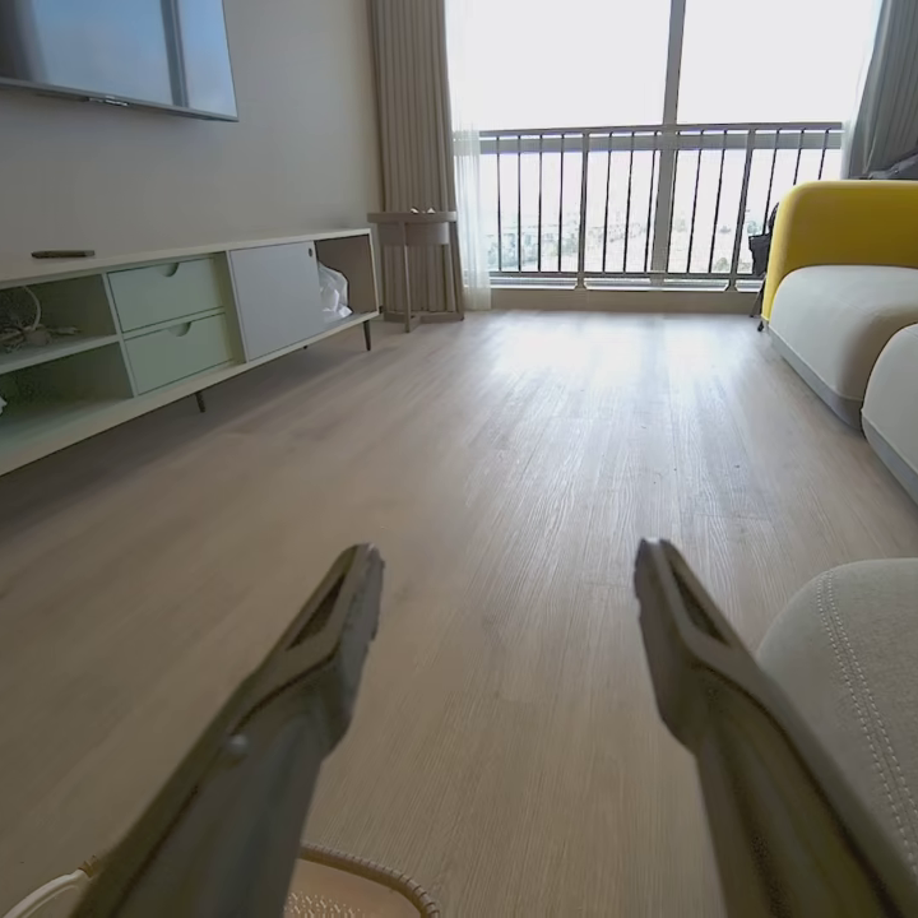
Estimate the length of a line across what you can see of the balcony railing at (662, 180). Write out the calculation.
Real span ≈ 75.5 cm
Edge pixels: (661, 125), (664, 282)
Span in the image = √((664 − 661)² + (282 − 125)²) = 157 px
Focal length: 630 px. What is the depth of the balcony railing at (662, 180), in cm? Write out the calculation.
Distance from the camera = focal length × real span ÷ span in the image = 630 × 75.5 ÷ 157 = 303.0 cm
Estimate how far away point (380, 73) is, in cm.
303.2
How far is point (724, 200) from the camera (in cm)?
314.6
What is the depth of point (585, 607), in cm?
98.2
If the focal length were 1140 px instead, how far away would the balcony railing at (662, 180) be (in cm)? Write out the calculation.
Distance from the camera = focal length × real span ÷ span in the image = 1140 × 75.5 ÷ 157 = 548.2 cm
